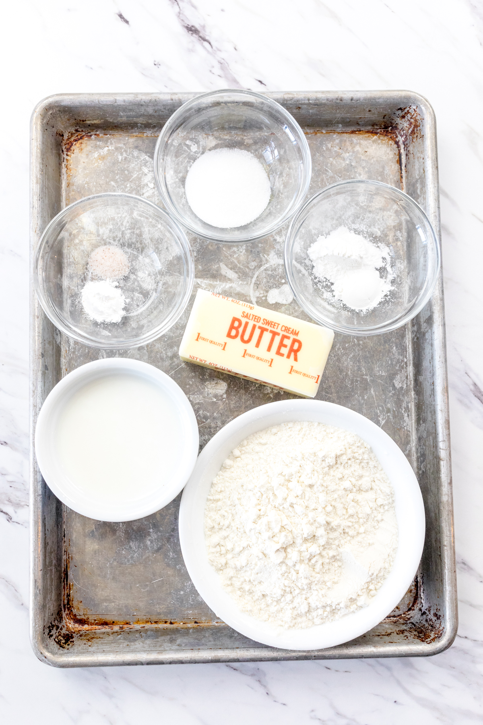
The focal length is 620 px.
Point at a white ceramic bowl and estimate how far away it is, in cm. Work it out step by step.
Location: (403, 518)
Endpoints: (184, 491), (418, 559)
Size in the image = sqrt((418 - 184)^2 + (559 - 491)^2) = 244 px
Real size: about 13.5 cm
Distance from the camera = focal length * real size / size in the image = 620 * 13.5 / 244 = 34.3 cm
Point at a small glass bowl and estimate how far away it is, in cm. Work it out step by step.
Location: (141, 280)
Endpoints: (37, 250), (192, 286)
Size in the image = sqrt((192 - 37)^2 + (286 - 250)^2) = 159 px
Real size: about 9.3 cm
Distance from the camera = focal length * real size / size in the image = 620 * 9.3 / 159 = 36.3 cm
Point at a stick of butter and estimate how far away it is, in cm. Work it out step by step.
Location: (256, 343)
Endpoints: (188, 322), (324, 365)
Size in the image = sqrt((324 - 188)^2 + (365 - 322)^2) = 143 px
Real size: about 8.1 cm
Distance from the camera = focal length * real size / size in the image = 620 * 8.1 / 143 = 35.1 cm
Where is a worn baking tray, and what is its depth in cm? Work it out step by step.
Location: (360, 374)
Endpoints: (191, 661), (278, 96)
Size in the image = sqrt((278 - 191)^2 + (661 - 96)^2) = 572 px
Real size: about 33.5 cm
Distance from the camera = focal length * real size / size in the image = 620 * 33.5 / 572 = 36.3 cm
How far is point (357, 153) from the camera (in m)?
0.38
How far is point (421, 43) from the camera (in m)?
0.39
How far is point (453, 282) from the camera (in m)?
0.39
